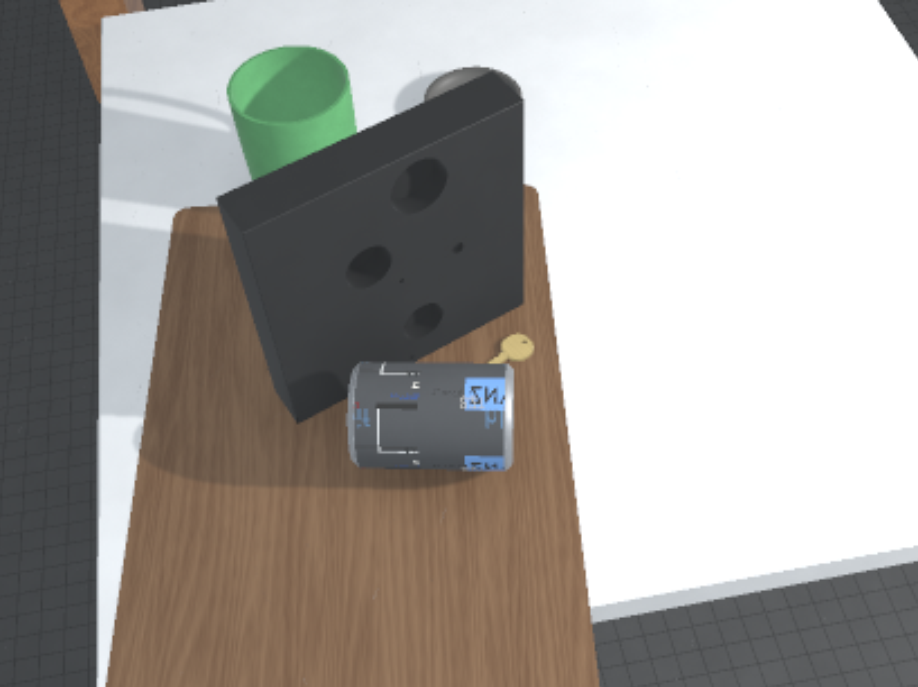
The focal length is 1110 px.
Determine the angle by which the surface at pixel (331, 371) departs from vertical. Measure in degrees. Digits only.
0
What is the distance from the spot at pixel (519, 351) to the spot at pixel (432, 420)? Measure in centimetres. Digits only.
14
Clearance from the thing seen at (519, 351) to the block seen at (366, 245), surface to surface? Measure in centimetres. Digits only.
2
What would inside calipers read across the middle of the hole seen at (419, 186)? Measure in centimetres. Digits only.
4
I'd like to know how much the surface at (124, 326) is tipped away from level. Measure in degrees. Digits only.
0
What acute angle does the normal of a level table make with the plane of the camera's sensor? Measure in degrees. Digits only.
51
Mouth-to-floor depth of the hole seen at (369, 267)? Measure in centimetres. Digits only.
2
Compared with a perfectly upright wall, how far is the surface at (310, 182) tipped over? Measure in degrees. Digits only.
90
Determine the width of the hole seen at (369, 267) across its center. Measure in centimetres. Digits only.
4
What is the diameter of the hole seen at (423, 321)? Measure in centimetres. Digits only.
3
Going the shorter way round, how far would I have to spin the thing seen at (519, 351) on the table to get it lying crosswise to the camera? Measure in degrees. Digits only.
37
